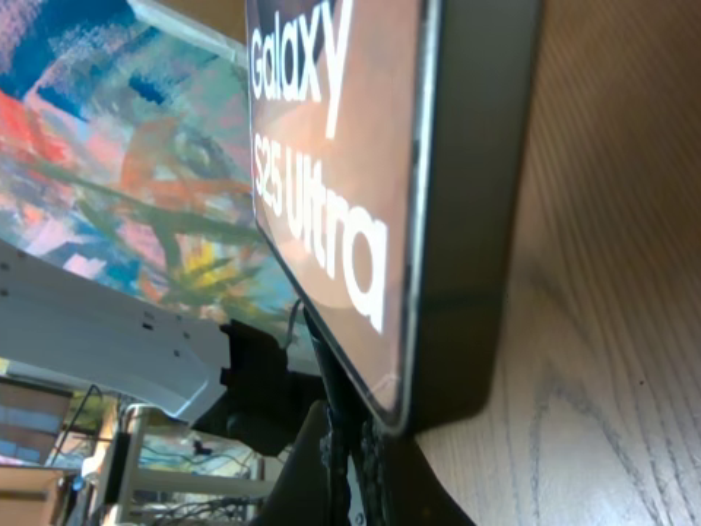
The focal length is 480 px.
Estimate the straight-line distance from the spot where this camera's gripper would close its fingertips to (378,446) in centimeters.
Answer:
2.0

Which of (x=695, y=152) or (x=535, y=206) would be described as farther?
(x=535, y=206)

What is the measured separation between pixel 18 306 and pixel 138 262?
999 millimetres

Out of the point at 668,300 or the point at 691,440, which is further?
the point at 668,300

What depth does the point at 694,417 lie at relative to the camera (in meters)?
0.23

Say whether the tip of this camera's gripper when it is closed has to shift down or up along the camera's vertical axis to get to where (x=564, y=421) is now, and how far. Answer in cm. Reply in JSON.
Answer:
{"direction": "down", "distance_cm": 6.2}

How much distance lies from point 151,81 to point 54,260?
0.64 meters

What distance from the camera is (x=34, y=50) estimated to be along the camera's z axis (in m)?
0.74

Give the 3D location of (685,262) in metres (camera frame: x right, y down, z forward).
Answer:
(0.179, 0.000, 0.256)

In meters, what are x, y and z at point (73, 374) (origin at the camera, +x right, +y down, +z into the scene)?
(-0.176, 0.071, 0.295)

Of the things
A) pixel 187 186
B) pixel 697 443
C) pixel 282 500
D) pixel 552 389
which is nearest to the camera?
pixel 282 500

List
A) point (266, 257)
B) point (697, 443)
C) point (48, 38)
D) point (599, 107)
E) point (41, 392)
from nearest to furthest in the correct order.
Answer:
point (697, 443)
point (599, 107)
point (48, 38)
point (266, 257)
point (41, 392)

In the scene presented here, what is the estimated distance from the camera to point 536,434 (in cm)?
30.2

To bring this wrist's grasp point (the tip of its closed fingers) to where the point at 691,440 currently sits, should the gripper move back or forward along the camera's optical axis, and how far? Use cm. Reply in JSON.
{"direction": "forward", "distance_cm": 13.7}

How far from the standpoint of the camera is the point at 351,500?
63 millimetres

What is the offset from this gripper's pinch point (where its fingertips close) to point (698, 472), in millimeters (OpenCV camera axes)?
(167, 64, 131)

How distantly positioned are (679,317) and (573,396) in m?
0.07

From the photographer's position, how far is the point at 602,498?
25.9 centimetres

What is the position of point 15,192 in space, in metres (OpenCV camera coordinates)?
(-0.714, -0.151, 0.984)

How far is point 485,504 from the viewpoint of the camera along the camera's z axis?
320mm

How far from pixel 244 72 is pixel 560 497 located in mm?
753

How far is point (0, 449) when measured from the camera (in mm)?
1939

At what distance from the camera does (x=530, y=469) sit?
299 millimetres

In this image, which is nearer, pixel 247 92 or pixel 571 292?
pixel 571 292

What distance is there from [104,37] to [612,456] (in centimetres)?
84.7

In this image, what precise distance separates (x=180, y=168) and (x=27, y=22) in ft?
1.12

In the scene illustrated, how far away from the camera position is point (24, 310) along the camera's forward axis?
27.0 centimetres
